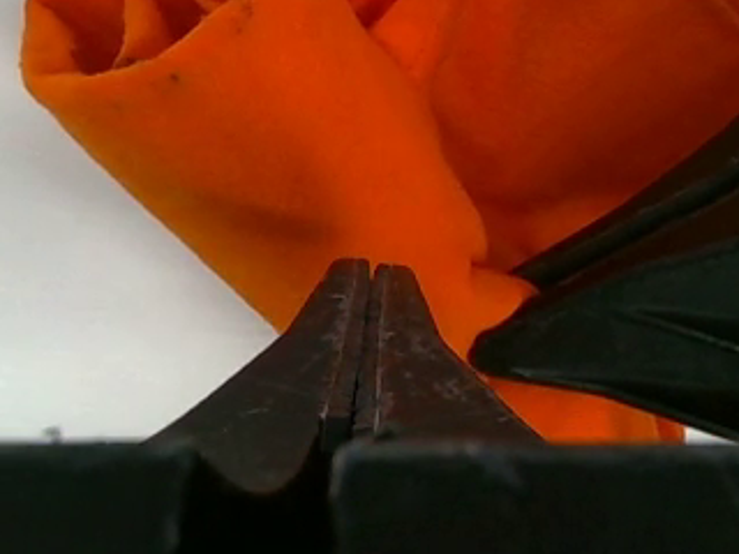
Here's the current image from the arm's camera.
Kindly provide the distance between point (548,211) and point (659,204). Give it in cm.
Close to 5.9 centimeters.
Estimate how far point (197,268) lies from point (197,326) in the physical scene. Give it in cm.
roughly 1.7 centimeters
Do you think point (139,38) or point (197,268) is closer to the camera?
point (139,38)
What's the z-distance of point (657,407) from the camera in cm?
The depth is 20.4 centimeters.
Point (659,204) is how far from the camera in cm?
It's 19.5 centimeters away.
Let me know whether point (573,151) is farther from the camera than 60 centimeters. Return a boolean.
false
